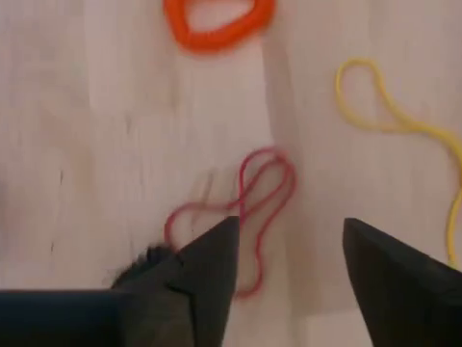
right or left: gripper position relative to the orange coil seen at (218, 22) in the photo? right
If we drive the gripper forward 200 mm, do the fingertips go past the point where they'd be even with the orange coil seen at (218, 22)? yes
